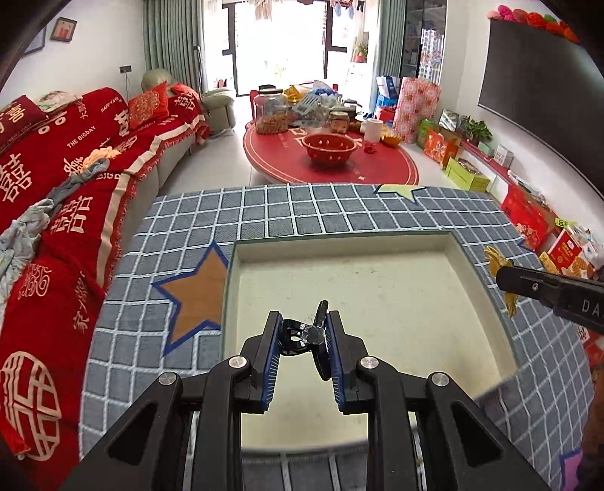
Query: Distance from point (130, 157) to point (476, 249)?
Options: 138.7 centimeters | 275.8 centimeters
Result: 138.7 centimeters
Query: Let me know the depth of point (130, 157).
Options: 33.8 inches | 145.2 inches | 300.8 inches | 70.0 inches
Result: 33.8 inches
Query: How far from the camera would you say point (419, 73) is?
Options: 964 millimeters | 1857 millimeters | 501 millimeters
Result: 1857 millimeters
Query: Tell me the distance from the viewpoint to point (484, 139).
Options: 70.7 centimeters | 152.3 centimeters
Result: 152.3 centimeters
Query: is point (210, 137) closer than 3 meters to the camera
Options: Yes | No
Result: Yes
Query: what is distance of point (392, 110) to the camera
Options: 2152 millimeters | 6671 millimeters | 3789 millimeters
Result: 2152 millimeters
